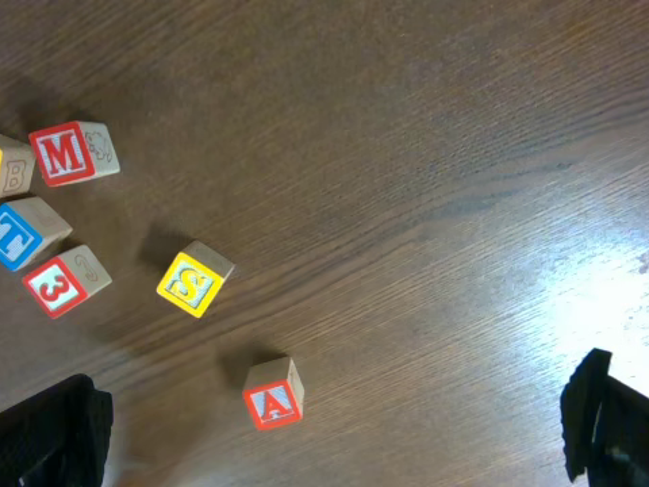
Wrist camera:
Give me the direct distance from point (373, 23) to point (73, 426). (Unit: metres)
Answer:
0.245
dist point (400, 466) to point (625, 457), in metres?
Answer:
0.272
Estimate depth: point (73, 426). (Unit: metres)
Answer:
0.080
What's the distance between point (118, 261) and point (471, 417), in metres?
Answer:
0.263
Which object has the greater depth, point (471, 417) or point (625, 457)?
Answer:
point (471, 417)
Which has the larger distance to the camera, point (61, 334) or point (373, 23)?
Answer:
point (61, 334)
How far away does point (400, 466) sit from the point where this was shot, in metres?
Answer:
0.319
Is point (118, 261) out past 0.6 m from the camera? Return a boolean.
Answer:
False
